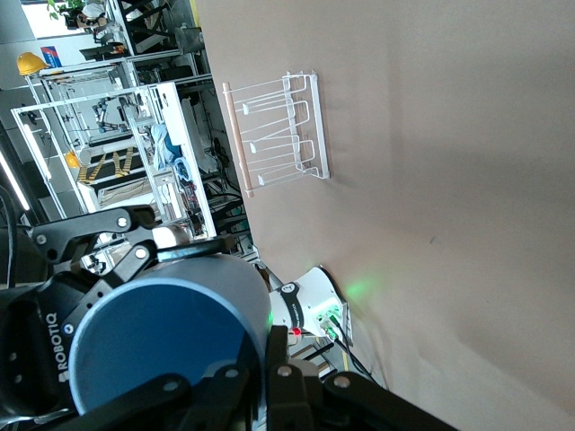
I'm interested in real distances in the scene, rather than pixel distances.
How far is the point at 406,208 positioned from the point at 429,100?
0.198 m

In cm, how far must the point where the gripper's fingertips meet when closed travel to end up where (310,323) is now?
85.2

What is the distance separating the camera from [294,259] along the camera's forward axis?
1261 millimetres

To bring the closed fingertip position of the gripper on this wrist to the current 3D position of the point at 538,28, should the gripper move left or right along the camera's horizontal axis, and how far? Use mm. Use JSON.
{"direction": "right", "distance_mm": 262}

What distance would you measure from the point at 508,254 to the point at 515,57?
245mm

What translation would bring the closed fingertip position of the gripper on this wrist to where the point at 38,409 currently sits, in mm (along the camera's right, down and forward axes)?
(-136, 53, 38)

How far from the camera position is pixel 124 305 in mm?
170

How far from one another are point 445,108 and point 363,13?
0.713 ft

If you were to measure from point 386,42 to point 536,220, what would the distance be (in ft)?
1.095

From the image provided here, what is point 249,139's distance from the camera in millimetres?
1223

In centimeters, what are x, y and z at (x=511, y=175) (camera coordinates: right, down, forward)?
(27.2, -5.1, 42.3)

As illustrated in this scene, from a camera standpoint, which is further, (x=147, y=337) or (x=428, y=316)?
(x=428, y=316)

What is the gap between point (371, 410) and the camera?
0.311 feet

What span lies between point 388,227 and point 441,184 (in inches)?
7.00

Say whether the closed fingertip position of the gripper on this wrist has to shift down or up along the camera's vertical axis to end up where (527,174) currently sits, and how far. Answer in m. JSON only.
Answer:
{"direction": "up", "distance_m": 0.110}

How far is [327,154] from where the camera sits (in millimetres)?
807

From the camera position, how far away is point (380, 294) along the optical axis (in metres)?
0.801

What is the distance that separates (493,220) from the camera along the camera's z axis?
0.467 m

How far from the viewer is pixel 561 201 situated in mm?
382

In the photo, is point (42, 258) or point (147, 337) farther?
point (42, 258)

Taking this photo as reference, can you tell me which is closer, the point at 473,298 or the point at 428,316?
the point at 473,298

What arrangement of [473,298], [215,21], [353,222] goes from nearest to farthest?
[473,298]
[353,222]
[215,21]

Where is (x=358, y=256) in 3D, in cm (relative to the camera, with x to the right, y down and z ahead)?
(16.3, 9.5, 83.4)

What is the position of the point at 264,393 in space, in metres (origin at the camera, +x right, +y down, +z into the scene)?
(-0.010, 0.070, 0.136)

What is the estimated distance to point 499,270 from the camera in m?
0.485

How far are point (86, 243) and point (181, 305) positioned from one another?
9.3cm

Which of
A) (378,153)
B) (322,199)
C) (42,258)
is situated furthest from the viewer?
(322,199)
